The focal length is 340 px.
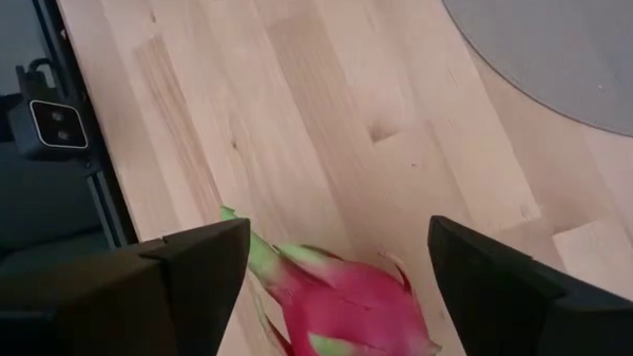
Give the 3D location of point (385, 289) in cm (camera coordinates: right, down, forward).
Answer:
(4.2, 6.9, 21.1)

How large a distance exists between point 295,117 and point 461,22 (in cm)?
14.9

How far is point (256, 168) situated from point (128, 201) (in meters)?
0.132

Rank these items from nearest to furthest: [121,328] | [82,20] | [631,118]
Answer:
[121,328]
[631,118]
[82,20]

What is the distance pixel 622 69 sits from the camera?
0.246m

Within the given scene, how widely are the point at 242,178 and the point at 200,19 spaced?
0.151 m

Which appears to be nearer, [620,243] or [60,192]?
[620,243]

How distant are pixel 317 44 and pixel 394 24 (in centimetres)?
6.4

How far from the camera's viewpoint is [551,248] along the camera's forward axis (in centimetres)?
25.7

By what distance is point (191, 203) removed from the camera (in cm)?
30.6

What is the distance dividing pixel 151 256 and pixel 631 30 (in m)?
0.335

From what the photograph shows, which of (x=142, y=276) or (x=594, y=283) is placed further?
(x=594, y=283)

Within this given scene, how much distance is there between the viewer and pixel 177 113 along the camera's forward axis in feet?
1.003

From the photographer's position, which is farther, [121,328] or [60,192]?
[60,192]

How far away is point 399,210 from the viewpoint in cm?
27.4

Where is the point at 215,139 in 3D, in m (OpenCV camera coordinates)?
(-0.089, -0.034, 0.299)

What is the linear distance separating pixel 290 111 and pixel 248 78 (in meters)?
0.048

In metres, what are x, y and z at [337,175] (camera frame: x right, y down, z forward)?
(0.017, -0.002, 0.282)

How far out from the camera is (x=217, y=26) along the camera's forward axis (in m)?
0.302

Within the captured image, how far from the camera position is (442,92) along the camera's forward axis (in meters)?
0.267

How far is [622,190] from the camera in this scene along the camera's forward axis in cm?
24.9

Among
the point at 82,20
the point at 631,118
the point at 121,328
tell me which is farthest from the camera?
the point at 82,20

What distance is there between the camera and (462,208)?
0.267 meters
